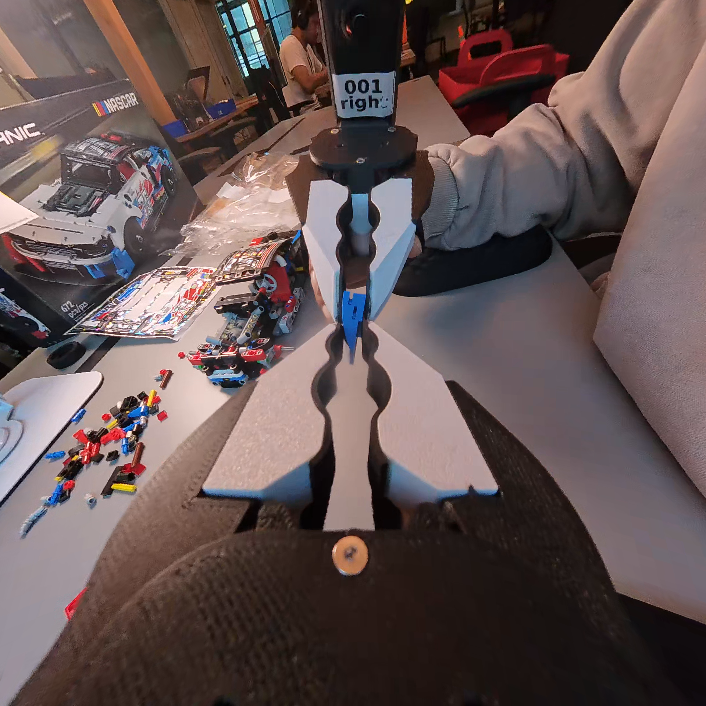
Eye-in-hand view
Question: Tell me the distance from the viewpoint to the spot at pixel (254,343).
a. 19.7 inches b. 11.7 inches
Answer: b

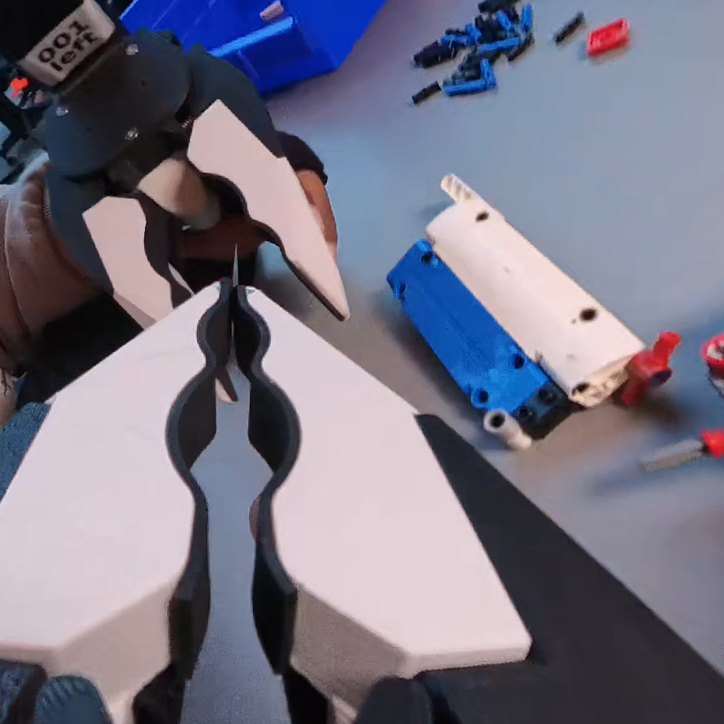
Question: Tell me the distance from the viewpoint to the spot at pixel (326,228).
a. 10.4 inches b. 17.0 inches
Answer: a

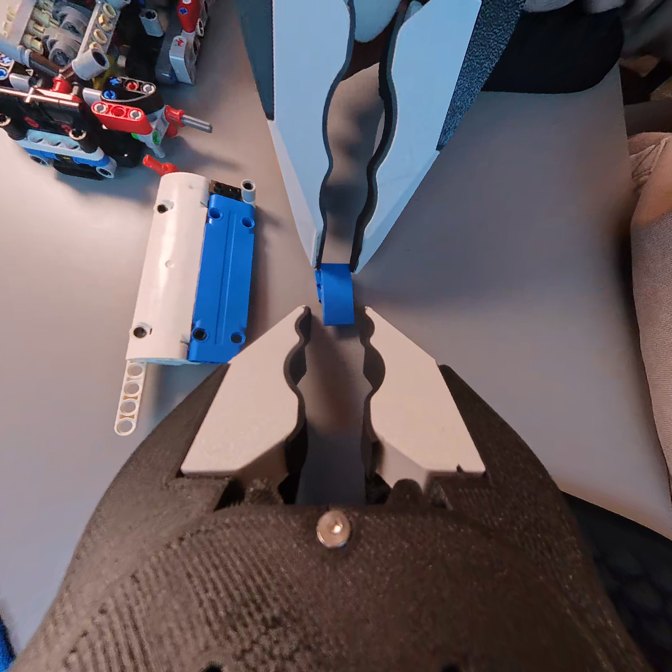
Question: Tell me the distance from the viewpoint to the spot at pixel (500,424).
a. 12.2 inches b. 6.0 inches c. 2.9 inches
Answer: c

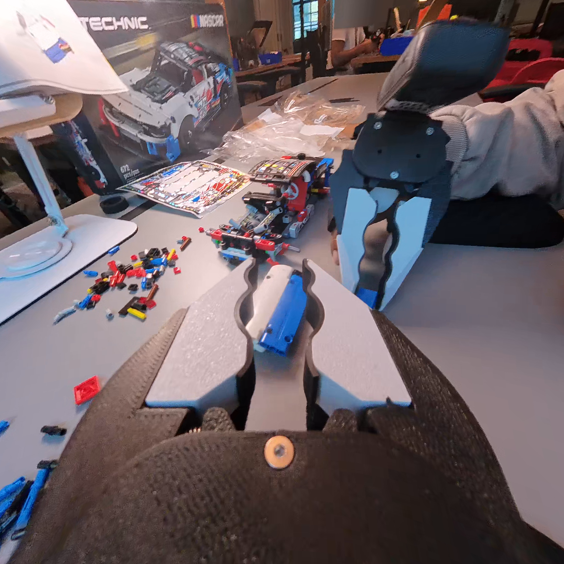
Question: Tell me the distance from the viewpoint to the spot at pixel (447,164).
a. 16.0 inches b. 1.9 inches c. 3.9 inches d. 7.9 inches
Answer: d

